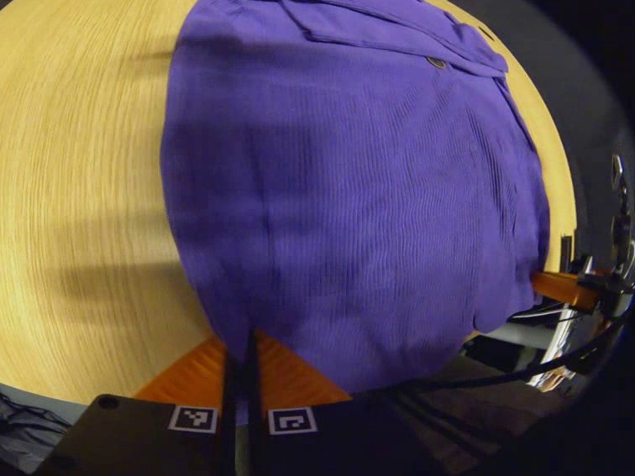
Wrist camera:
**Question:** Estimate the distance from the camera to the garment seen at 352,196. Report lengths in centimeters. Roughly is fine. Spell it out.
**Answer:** Sixteen centimetres.

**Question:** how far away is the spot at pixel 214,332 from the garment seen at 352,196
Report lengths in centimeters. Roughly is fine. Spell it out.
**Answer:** Eleven centimetres.

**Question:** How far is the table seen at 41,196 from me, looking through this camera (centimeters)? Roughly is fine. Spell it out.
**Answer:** Nine centimetres.

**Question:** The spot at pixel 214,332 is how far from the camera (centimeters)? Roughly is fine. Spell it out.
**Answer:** Thirteen centimetres.

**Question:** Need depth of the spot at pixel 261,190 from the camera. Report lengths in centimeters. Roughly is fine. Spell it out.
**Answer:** Fourteen centimetres.

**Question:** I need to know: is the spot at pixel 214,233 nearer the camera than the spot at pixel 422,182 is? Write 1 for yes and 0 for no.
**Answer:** 1

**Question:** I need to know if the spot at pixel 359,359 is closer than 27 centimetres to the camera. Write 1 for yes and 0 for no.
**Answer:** 1

